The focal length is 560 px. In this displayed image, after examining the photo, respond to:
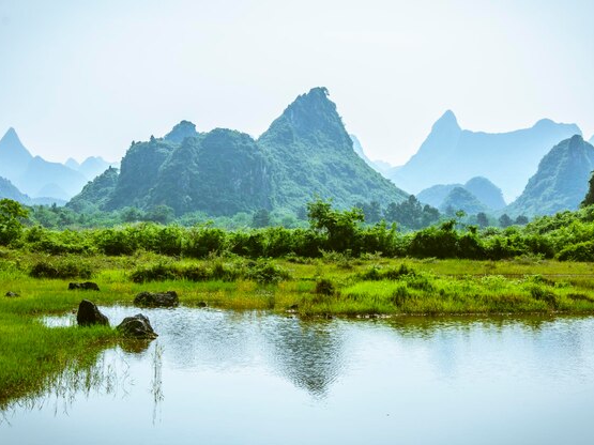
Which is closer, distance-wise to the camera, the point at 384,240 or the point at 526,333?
the point at 526,333

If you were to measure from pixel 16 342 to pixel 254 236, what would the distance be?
25.1m

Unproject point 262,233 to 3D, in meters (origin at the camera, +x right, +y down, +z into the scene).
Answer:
(-2.32, 0.76, 38.08)

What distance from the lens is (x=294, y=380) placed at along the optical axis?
38.7 ft

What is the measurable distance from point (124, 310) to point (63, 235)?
22.8m

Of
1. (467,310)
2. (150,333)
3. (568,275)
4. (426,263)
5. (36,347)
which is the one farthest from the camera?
(426,263)

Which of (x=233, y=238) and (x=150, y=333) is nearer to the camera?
(x=150, y=333)

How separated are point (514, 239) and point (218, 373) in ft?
106

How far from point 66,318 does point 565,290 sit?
59.5 feet

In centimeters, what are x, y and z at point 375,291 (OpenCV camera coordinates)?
(292, 258, 2098)

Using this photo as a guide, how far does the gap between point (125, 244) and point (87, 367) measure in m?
26.4

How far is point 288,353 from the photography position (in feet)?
44.8

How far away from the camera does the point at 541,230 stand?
55.5m

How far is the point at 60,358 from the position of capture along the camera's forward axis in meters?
12.4

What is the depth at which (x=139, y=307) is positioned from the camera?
19.8m

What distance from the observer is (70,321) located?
16500 mm

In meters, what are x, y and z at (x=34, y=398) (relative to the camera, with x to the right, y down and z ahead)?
(-4.88, 3.28, 10.43)

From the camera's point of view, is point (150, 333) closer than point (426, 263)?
Yes

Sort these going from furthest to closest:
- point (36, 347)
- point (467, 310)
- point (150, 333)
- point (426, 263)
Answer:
point (426, 263) → point (467, 310) → point (150, 333) → point (36, 347)

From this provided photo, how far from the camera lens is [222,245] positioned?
3588 cm

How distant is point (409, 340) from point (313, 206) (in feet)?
82.6

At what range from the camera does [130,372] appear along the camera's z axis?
1229cm

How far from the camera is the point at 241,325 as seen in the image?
16.9 metres
